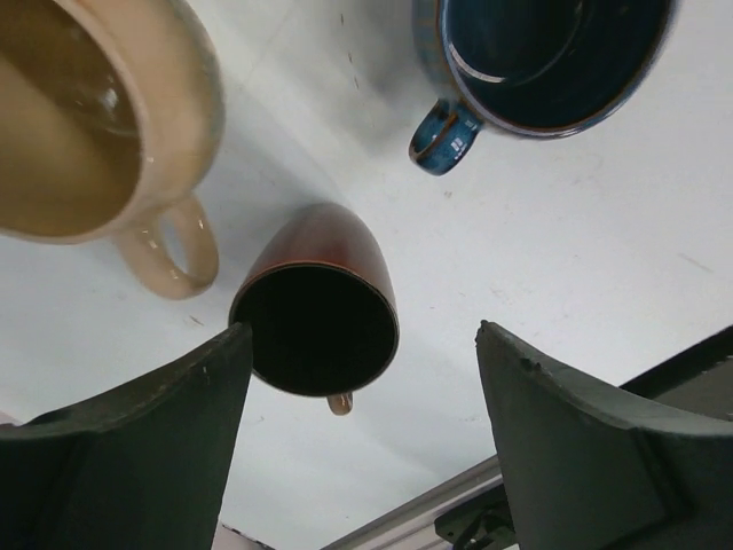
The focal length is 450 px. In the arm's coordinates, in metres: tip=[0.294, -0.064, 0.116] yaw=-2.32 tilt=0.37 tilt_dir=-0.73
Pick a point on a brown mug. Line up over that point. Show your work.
Brown mug: at (301, 348)
Going straight down, the gripper lands at: (367, 253)
Gap right in the picture ≈ -0.030 m
Gap up in the picture ≈ -0.041 m
Picture right, in the arm's axes = (cos(yaw), sin(yaw)) = (cos(-2.32), sin(-2.32)) = (-0.681, -0.732)
Picture up, in the arm's axes = (-sin(yaw), cos(yaw)) = (0.732, -0.681)
Move = gap right × picture right + gap up × picture up = -0.030 × (-0.681, -0.732) + (-0.041) × (0.732, -0.681) = (-0.010, 0.050) m
Goal = tip + move = (0.294, -0.064) + (-0.010, 0.050) = (0.284, -0.014) m
Distance to move = √((-0.010)² + 0.050²) = 0.051 m
Lined up before the move (within 0.02 m)? 0.051 ≥ 0.02, so no
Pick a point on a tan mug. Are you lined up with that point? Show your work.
Tan mug: at (112, 97)
Going straight down, the gripper lands at: (367, 253)
Gap right in the picture ≈ -0.117 m
Gap up in the picture ≈ 0.062 m
Picture right, in the arm's axes = (cos(yaw), sin(yaw)) = (cos(-2.32), sin(-2.32)) = (-0.681, -0.732)
Picture up, in the arm's axes = (-sin(yaw), cos(yaw)) = (0.732, -0.681)
Move = gap right × picture right + gap up × picture up = -0.117 × (-0.681, -0.732) + 0.062 × (0.732, -0.681) = (0.125, 0.043) m
Goal = tip + move = (0.294, -0.064) + (0.125, 0.043) = (0.419, -0.021) m
Distance to move = √(0.125² + 0.043²) = 0.132 m
Lined up (within 0.02 m)? 0.132 ≥ 0.02, so no
